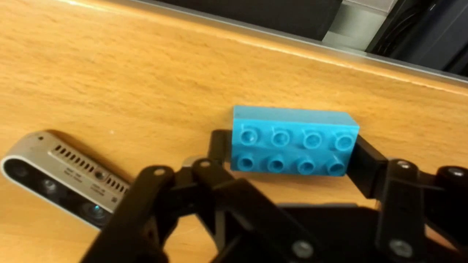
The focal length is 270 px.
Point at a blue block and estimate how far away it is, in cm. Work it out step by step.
Position in the image: (294, 146)
Endpoints: (232, 138), (354, 145)
Size in pixels = sqrt((354 - 232)^2 + (145 - 138)^2) = 122 px
True size: about 6.5 cm
Depth = focal length * true size / size in pixels = 270 * 6.5 / 122 = 14.4 cm
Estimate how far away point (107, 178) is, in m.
0.177
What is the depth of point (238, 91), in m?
0.156
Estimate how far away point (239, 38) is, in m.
0.143
